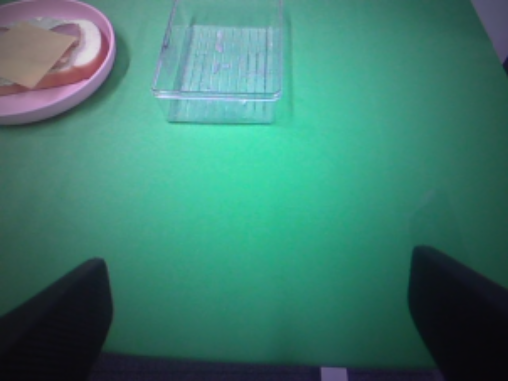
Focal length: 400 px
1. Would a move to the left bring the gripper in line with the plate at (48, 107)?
Yes.
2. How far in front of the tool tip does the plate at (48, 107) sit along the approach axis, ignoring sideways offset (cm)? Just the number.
31.4
